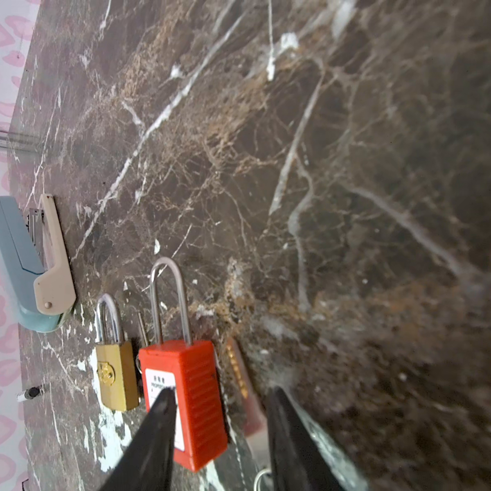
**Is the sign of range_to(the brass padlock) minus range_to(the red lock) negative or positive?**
positive

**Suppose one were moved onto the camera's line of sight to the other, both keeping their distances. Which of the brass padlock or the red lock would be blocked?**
the brass padlock

